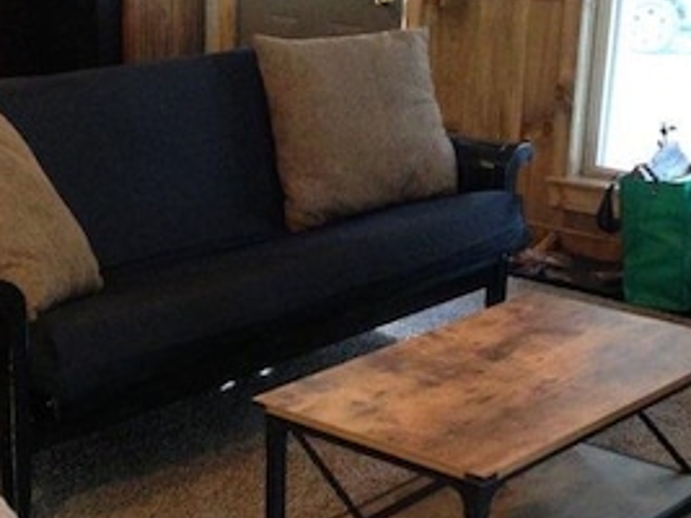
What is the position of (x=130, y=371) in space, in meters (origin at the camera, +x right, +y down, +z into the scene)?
(-0.45, 0.24, 3.04)

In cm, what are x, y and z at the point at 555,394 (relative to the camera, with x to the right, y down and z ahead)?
(39, 25, 272)

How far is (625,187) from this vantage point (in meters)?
4.68

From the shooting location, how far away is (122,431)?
11.7 feet

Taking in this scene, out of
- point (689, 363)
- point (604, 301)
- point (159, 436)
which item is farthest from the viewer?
point (604, 301)

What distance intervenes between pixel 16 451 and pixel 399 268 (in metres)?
1.25

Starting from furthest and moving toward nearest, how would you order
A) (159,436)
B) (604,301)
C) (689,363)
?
(604,301) → (159,436) → (689,363)

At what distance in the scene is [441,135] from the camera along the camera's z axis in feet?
13.9

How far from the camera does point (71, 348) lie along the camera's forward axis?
291 cm

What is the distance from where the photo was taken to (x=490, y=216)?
413 centimetres

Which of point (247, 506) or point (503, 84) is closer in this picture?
point (247, 506)

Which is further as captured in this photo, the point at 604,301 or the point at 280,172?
the point at 604,301

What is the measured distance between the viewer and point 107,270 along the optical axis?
3.49 meters

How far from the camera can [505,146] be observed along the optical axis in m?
4.30

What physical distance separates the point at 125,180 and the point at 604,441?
1.34 metres

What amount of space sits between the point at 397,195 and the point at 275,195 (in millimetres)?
340

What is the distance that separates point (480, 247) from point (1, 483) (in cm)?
156

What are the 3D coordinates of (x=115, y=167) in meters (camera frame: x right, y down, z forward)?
(-0.58, -0.23, 3.63)

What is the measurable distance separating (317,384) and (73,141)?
1.16 m

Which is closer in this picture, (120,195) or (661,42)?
(120,195)

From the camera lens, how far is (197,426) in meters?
3.61

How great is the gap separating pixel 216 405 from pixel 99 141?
0.74m

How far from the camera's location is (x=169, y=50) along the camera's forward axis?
232 inches
